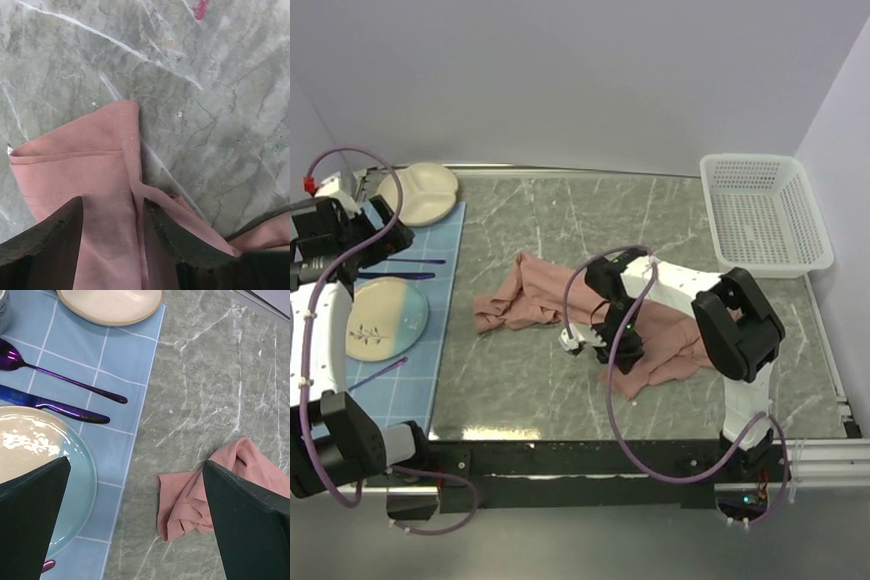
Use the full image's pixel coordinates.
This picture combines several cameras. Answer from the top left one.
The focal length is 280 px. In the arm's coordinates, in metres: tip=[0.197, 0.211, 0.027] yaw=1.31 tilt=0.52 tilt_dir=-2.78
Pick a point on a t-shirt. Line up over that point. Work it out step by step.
T-shirt: pixel (102, 163)
Where the gripper would land: (114, 198)
Gap right in the image: about -0.008 m
Gap up in the image: about 0.019 m
Image right, in the arm's axes = (cos(yaw), sin(yaw)) = (cos(1.31), sin(1.31)) = (0.258, 0.966)
Image up, in the arm's axes = (-sin(yaw), cos(yaw)) = (-0.966, 0.258)
Move = gap right * image right + gap up * image up = -0.008 * (0.258, 0.966) + 0.019 * (-0.966, 0.258) = (-0.020, -0.003) m
New position = tip + move = (0.197, 0.211) + (-0.020, -0.003) = (0.177, 0.208) m
Distance to move = sqrt((-0.020)^2 + (-0.003)^2) = 0.02022 m
Lined up before the move (within 0.02 m)? 0.02022 >= 0.02, so no
